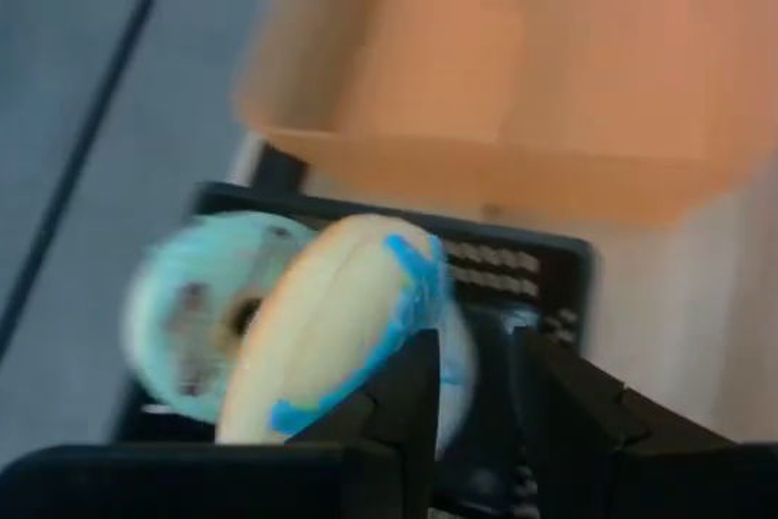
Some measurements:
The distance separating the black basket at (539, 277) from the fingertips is 57 millimetres.
